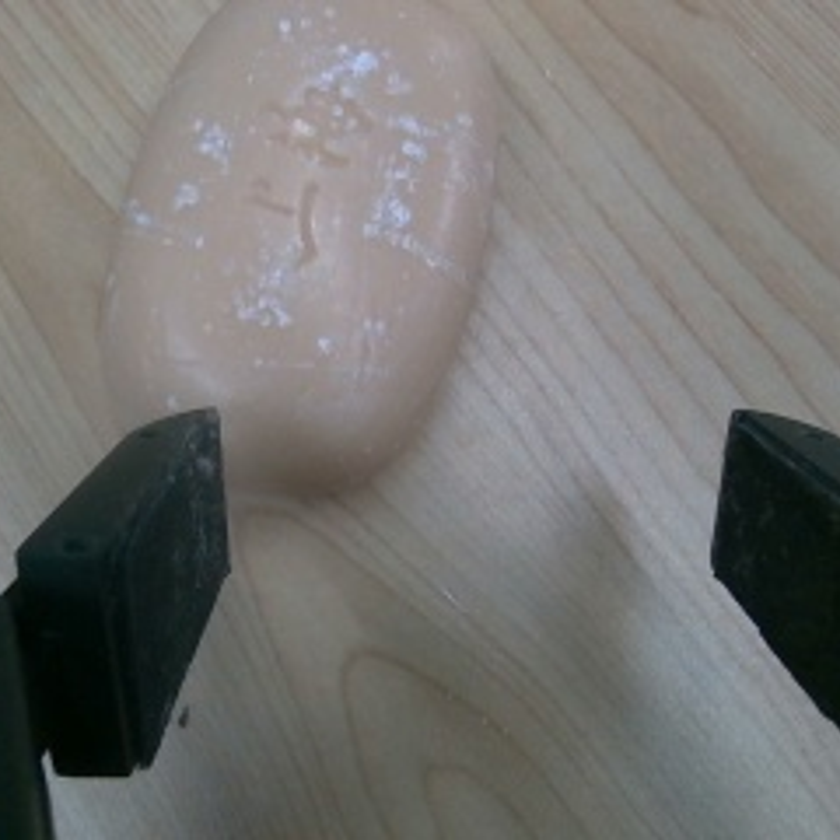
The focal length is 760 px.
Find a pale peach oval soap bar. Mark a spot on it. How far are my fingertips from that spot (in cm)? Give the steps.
Where the fingertips would meet: at (472, 463), depth: about 11.2 cm
Pale peach oval soap bar: at (292, 292), depth: about 10.9 cm
Ahead = object depth - fingertip depth = 10.9 - 11.2 = -0.3 cm
Right of the fingertips: about -2.6 cm
Down from the fingertips: about -2.5 cm
Total distance = sqrt(ahead^2 + right^2 + down^2) = sqrt((-0.3)^2 + (-2.6)^2 + (-2.5)^2) = 3.6 cm
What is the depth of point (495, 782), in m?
0.12
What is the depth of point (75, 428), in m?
0.13
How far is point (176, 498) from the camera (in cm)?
7.9
